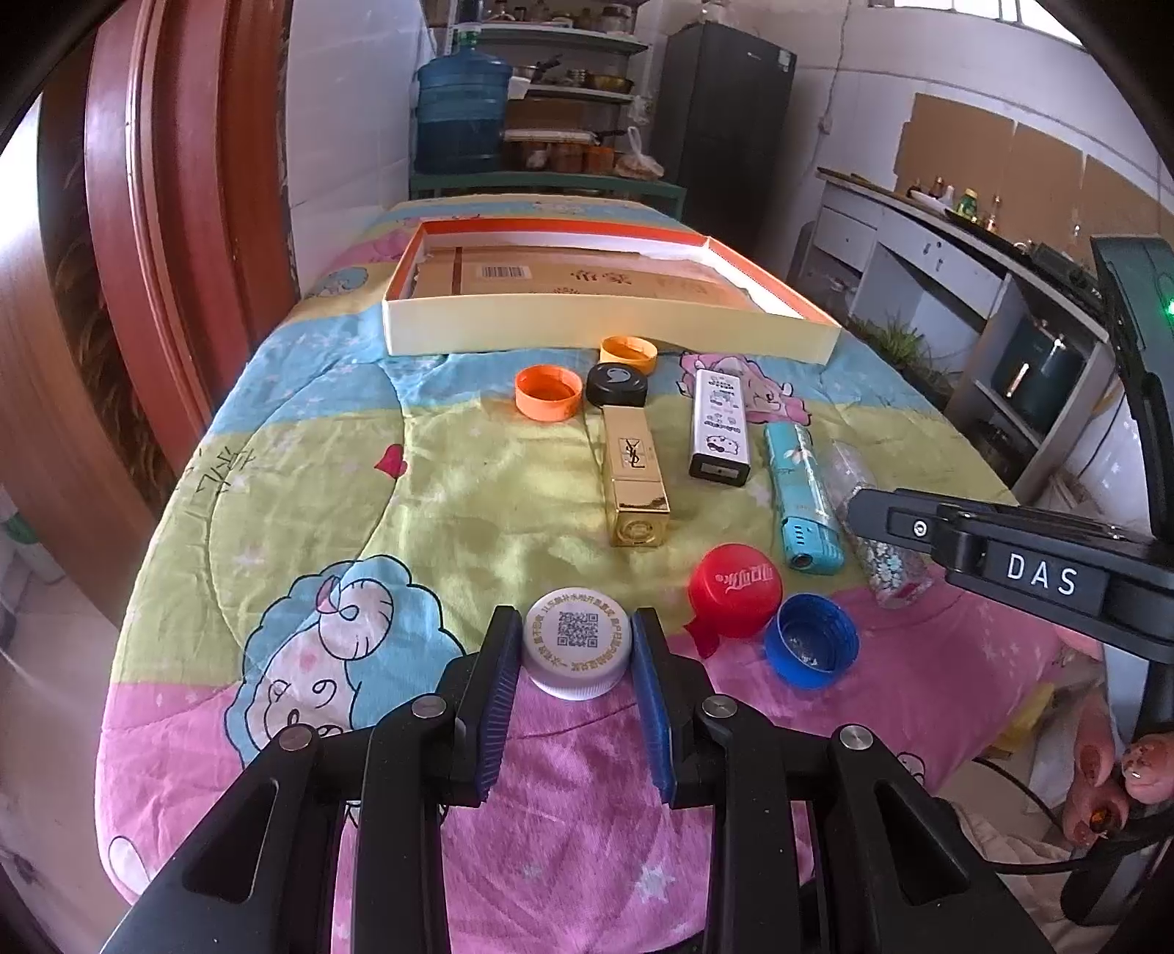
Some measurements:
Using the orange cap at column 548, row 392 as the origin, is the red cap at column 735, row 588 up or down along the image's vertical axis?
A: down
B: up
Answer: A
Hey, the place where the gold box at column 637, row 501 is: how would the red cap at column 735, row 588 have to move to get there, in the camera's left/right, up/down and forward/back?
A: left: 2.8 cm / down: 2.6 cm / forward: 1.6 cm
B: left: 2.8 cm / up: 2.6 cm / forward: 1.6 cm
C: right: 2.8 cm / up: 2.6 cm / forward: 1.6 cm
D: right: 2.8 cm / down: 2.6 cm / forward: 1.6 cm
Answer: B
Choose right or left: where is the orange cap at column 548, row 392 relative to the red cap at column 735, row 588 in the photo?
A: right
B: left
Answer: B
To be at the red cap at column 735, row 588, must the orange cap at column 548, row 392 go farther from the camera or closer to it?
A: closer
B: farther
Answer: A
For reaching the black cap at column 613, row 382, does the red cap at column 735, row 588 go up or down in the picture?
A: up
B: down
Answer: A
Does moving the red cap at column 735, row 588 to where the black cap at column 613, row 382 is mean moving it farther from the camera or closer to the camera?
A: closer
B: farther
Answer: B
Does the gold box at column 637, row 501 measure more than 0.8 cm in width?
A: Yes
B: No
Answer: A
